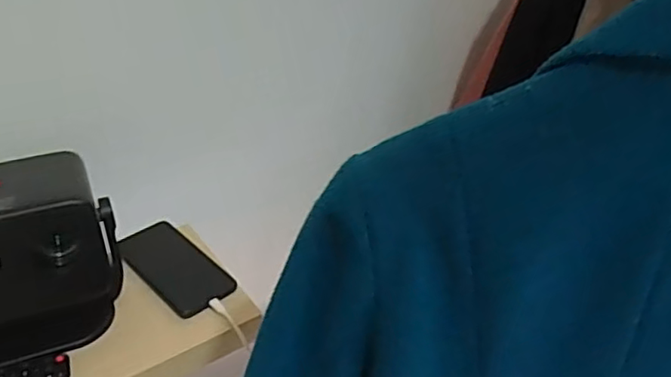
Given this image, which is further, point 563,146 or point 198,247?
point 198,247

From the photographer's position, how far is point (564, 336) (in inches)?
15.87

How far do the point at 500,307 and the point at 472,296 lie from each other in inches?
0.90

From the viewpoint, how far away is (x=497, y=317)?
1.283 feet

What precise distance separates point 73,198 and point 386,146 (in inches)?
13.49

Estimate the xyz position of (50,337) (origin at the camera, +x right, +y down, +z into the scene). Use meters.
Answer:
(-0.305, 0.160, 0.630)

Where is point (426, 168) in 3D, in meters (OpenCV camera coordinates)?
(0.049, -0.011, 0.327)

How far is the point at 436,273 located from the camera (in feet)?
1.19

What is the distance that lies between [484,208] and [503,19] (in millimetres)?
881

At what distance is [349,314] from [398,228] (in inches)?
2.67

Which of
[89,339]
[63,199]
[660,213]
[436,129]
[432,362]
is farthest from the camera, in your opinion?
[89,339]

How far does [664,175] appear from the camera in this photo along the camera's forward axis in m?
0.34

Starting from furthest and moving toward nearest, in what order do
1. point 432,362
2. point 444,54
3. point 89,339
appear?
point 444,54
point 89,339
point 432,362

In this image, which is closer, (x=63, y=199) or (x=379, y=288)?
(x=379, y=288)

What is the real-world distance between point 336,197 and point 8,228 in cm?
34.4

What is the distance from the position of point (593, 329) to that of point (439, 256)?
12.9 cm

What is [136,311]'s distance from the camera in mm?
670

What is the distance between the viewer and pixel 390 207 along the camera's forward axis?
0.34 meters

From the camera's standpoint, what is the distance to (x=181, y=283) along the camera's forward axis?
698 millimetres

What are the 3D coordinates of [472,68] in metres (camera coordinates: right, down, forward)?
(0.277, -0.244, 1.237)

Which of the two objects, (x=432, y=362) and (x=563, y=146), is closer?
(x=563, y=146)

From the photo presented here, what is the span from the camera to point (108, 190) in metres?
0.92

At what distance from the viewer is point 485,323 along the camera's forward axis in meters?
0.39
